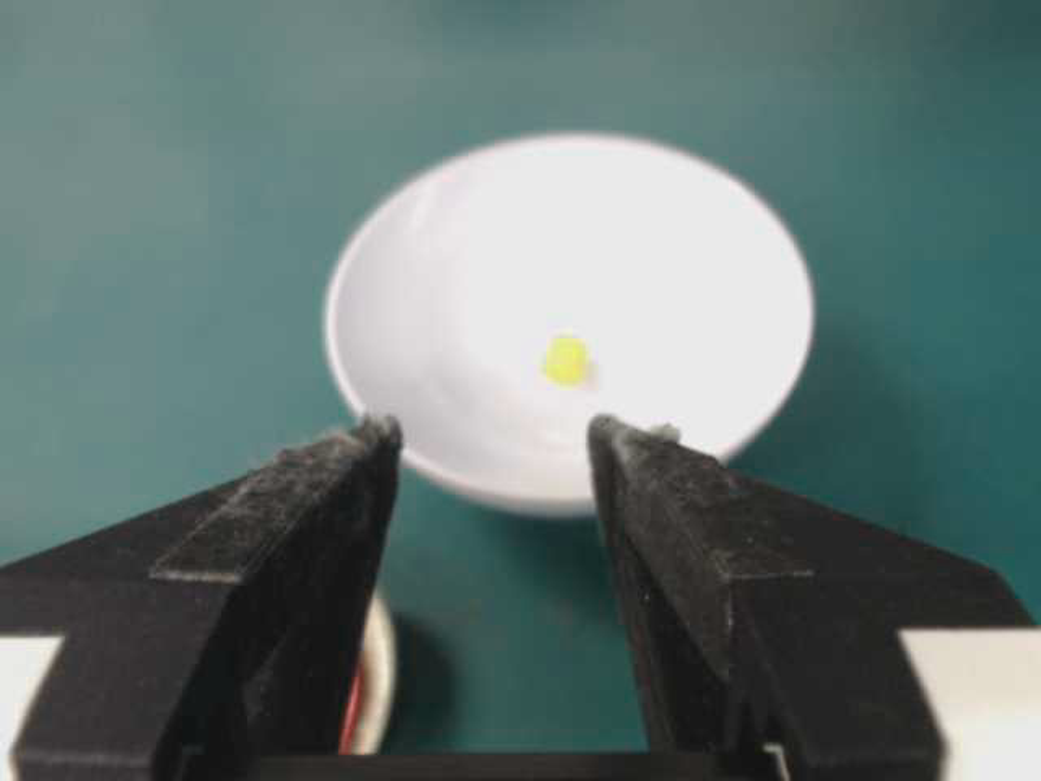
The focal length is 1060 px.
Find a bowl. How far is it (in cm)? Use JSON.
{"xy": [570, 311], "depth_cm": 40.0}
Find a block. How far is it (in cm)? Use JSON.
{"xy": [565, 360], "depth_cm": 37.6}
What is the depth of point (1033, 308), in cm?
41.7
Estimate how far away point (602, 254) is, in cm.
39.6
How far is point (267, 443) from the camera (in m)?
0.39
